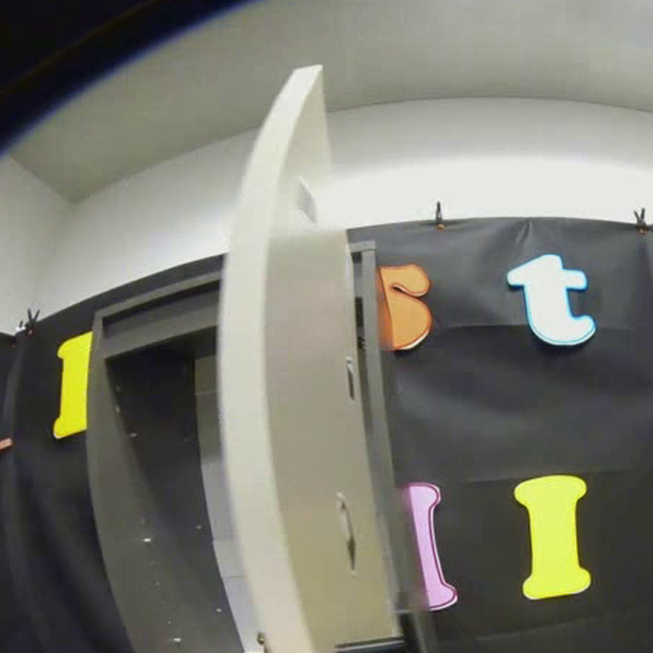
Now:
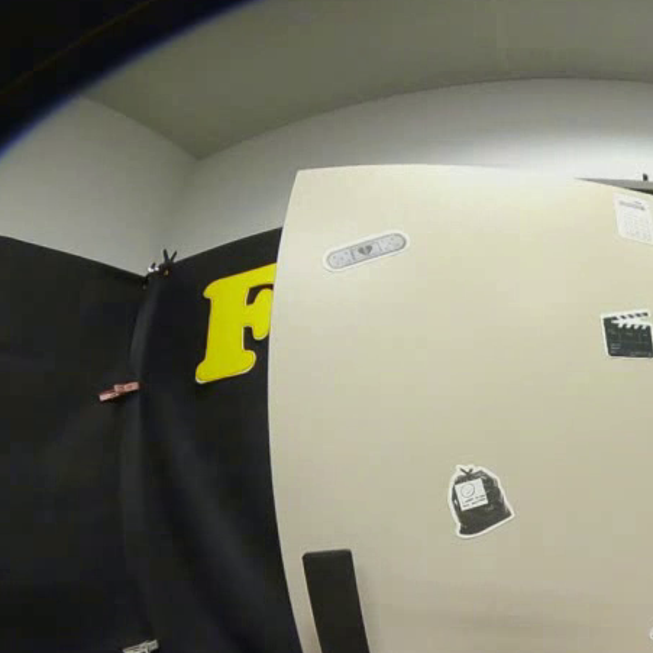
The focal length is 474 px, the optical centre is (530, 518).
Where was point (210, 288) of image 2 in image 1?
[63, 348]
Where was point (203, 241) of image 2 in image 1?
[67, 295]
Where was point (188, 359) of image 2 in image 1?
[48, 416]
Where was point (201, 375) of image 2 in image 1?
[58, 431]
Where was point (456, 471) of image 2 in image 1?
moved
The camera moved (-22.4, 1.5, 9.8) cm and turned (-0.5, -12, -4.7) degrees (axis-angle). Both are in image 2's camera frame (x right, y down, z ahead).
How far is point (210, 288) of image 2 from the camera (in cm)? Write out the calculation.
Same point in image 1: (63, 348)
Lens distortion: too large to triangulate
Depth ≈ 87.9 cm
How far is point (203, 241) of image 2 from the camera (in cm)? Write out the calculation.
Same point in image 1: (67, 295)
Lens distortion: too large to triangulate
Depth ≈ 89.7 cm
